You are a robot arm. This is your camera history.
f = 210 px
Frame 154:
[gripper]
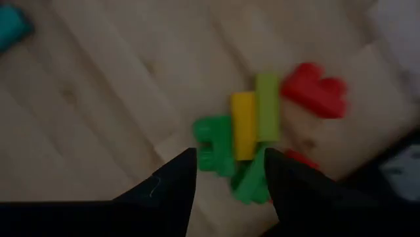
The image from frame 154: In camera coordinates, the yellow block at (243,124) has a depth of 228 millimeters.
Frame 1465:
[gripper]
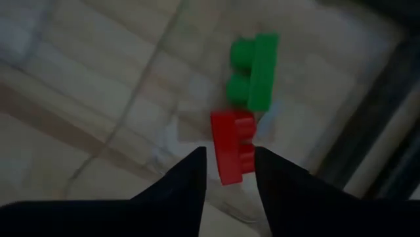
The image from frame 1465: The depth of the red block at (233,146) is 179 millimeters.
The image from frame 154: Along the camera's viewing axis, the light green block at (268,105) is 228 millimeters out.
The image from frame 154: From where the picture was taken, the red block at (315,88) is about 211 millimeters away.
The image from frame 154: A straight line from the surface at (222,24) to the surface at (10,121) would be 260 millimeters long.
